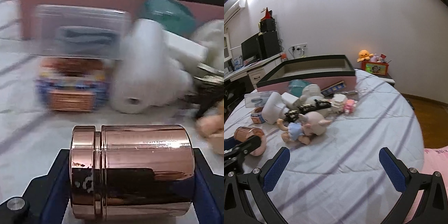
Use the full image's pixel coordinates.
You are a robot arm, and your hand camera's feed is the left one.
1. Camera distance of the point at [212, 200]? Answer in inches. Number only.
3.1
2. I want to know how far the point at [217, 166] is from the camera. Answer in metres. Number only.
0.154
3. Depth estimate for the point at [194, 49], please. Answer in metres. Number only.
0.189
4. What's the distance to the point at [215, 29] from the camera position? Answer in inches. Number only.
7.9
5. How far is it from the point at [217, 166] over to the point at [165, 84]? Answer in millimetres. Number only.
65
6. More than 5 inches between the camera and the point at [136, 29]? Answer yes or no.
yes
